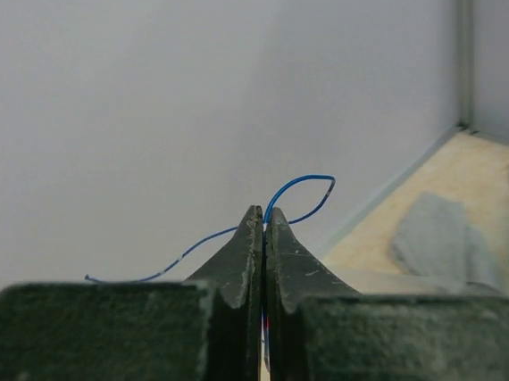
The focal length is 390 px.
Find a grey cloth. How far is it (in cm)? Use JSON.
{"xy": [438, 246], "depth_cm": 70.5}
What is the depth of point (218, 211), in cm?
67.0
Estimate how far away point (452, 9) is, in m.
0.857
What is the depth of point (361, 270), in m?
0.772
